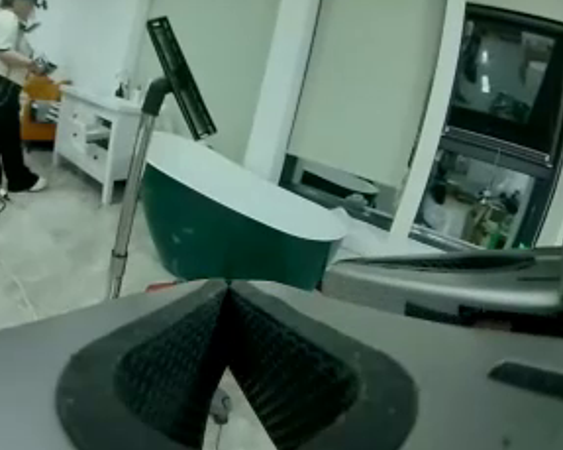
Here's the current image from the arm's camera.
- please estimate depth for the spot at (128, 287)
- 4.7 feet
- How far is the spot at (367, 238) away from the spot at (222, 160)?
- 3.4 feet
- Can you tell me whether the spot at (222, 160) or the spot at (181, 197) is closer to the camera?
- The spot at (181, 197)
